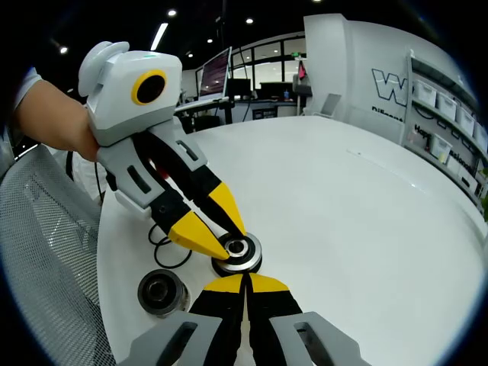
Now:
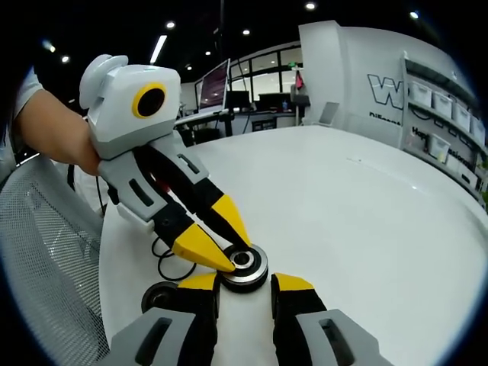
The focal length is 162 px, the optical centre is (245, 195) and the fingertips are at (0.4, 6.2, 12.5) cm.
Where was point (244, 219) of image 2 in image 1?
[240, 207]
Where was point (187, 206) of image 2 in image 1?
[185, 193]
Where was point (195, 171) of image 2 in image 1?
[194, 158]
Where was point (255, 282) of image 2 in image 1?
[248, 270]
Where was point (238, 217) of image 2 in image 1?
[234, 206]
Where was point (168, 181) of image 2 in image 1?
[166, 168]
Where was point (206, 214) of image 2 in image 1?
[203, 202]
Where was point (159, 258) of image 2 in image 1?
[156, 245]
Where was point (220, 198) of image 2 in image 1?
[218, 186]
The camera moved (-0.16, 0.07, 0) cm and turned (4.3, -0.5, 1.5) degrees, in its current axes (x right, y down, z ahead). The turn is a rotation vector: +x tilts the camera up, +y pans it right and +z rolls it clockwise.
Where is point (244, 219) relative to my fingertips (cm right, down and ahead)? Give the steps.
Match in image 1: (240, 207)
Lens distortion: small
With the camera's turn undone = (240, 207) rotated by (-4.3, 0.5, -1.5) degrees = (242, 219)
Disparity in x = 242 - 244 = -2 px, too small to triangulate
Estimated depth ≈ 19.9 cm
Right of the camera = (x - centre x) * depth / focal length = (244 - 245) * 19.9 / 162 = -0.1 cm
Down from the camera = (y - centre y) * depth / focal length = (219 - 195) * 19.9 / 162 = 2.9 cm
From the fingertips = (right, down, depth) - fingertips = (-0.1, 2.9, 19.9) - (0.4, 6.2, 12.5) = (-0.5, -3.3, 7.4) cm
Would closing now pinch that exact spot? no
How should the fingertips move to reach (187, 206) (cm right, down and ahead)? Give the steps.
Match in image 1: (185, 193)
Lens distortion: small
With the camera's turn undone = (185, 193) rotated by (-4.3, 0.5, -1.5) degrees = (187, 207)
Disparity in y = 207 - 206 = 1 px, too small to triangulate
Estimated depth ≈ 13.9 cm
Right of the camera ≈ -5.2 cm
Down from the camera ≈ 1.0 cm
From the fingertips = (right, down, depth) - fingertips = (-5.2, 1.0, 13.9) - (0.4, 6.2, 12.5) = (-5.6, -5.2, 1.4) cm
Would closing now pinch that exact spot? no
